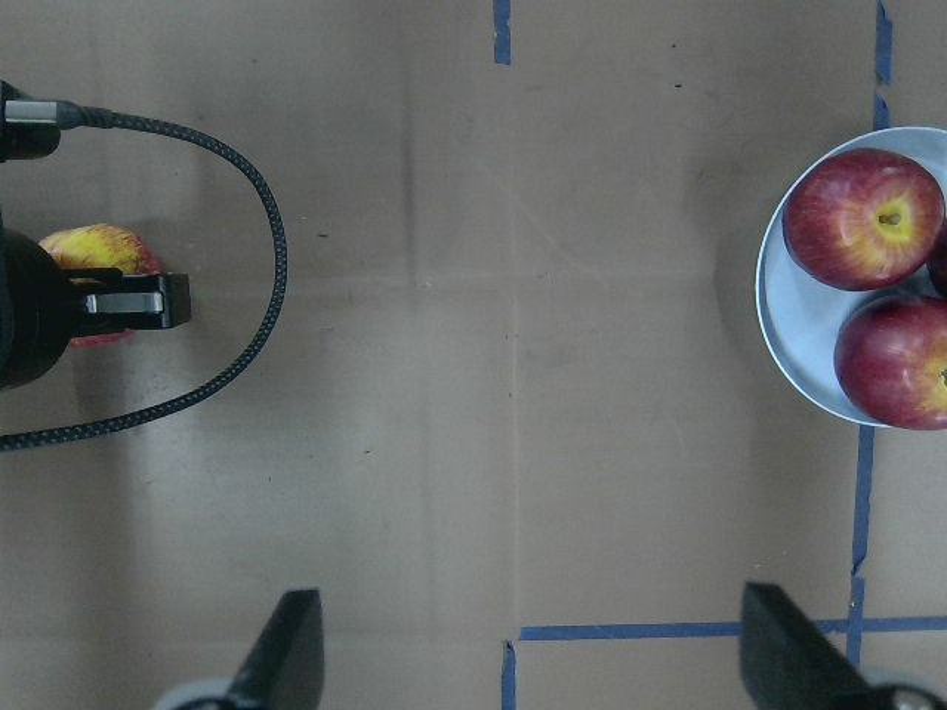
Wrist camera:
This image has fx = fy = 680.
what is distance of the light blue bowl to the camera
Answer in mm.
In this image, the depth of the light blue bowl is roughly 433 mm.

